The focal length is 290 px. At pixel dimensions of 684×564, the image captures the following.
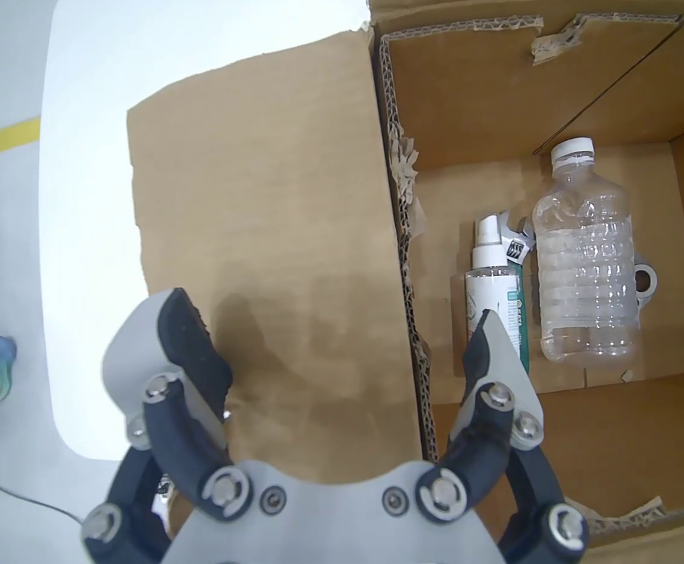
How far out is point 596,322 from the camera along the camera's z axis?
0.21 m

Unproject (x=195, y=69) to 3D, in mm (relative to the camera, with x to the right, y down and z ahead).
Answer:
(-149, -216, 287)

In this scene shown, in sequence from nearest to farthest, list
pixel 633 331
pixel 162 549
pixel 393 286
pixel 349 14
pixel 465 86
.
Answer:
pixel 162 549, pixel 393 286, pixel 465 86, pixel 633 331, pixel 349 14

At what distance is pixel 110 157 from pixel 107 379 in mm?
320

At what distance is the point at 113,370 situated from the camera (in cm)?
7.7

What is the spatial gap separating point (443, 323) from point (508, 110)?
167 mm

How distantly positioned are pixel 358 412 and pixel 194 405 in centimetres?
6.8

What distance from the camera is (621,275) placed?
0.21 m

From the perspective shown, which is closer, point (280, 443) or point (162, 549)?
point (162, 549)

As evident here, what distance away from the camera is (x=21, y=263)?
0.30 m

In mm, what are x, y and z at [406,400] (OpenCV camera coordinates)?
(27, 48, 115)

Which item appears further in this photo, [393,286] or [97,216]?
[97,216]

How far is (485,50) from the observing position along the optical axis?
0.457 ft

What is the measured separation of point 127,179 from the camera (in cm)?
28.6

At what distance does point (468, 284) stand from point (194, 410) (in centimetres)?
21.4

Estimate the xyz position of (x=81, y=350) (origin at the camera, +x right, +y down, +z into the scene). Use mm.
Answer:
(-269, 70, 275)

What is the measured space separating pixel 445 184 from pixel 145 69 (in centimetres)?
33.4

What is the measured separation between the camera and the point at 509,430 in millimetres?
70

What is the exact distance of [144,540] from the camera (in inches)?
2.25

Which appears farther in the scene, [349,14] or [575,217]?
[349,14]

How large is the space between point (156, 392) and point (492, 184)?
28.9 cm

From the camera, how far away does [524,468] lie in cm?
7.1

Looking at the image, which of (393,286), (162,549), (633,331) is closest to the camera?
(162,549)
